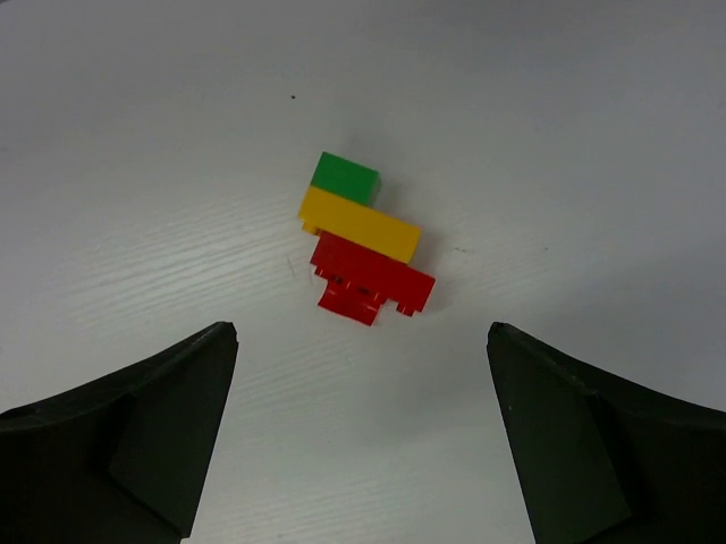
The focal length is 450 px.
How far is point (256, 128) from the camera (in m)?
0.268
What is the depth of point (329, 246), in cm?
23.2
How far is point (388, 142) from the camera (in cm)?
26.0
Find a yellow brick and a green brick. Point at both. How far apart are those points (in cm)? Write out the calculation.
Yellow brick: pixel (329, 212), depth ~ 23.2 cm
Green brick: pixel (338, 176), depth ~ 23.1 cm
Offset in the image plane ~ 1.9 cm
Depth offset = 23.2 - 23.1 = 0.1 cm
Total distance = sqrt(offset in the image plane**2 + depth offset**2) = sqrt(1.9**2 + 0.1**2) = 1.9 cm
